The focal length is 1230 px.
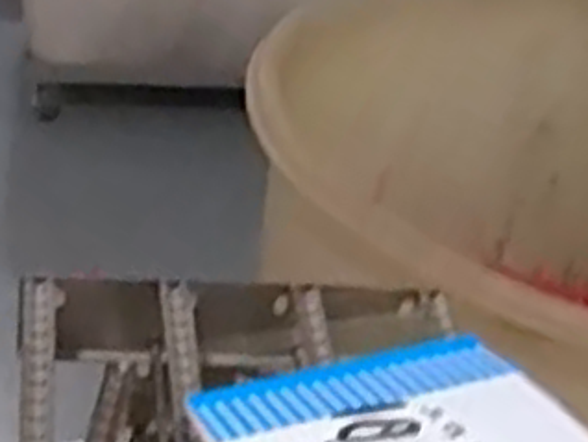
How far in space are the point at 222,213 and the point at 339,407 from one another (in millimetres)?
1853

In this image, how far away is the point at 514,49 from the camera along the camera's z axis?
1.801 metres

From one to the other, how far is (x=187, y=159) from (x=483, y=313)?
1.327 meters

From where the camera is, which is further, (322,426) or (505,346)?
(505,346)

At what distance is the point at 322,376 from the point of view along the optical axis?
0.627m

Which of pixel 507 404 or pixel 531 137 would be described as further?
pixel 531 137

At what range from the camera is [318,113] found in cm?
178.9

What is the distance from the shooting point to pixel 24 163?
254.3cm

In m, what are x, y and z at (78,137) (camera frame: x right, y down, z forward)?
(-0.450, -0.175, 2.552)

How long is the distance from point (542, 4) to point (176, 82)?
1345mm

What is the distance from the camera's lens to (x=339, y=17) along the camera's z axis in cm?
174.8

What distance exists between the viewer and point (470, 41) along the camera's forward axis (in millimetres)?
1793

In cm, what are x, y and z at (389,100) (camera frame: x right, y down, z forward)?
(13.7, -17.3, 181.5)

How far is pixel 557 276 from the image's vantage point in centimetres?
193.2

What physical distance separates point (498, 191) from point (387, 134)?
205 millimetres

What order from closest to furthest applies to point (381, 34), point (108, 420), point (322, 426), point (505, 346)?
point (322, 426), point (108, 420), point (505, 346), point (381, 34)

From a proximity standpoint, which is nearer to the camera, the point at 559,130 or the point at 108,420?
the point at 108,420

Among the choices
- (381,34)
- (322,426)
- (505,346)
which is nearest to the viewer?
(322,426)

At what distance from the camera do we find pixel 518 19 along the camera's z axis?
178.1 centimetres

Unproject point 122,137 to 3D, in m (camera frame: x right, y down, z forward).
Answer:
(-0.358, -0.175, 2.562)

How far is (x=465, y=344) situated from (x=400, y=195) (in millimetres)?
1216

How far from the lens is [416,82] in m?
1.810

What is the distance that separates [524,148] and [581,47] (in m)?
0.172
